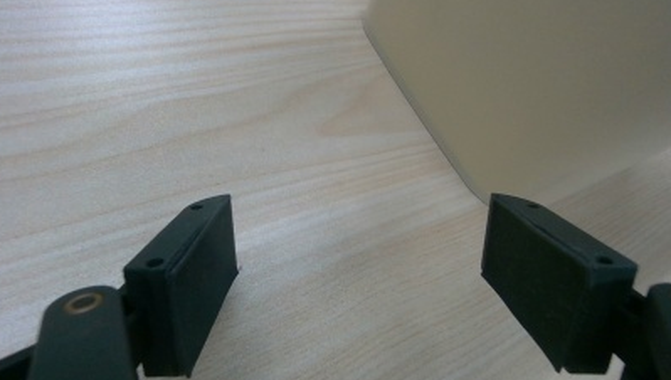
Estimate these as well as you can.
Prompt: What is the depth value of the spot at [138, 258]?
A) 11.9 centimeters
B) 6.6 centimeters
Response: B

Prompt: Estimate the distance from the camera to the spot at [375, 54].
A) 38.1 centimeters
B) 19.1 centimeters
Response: B

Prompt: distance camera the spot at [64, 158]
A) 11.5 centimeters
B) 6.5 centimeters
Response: A

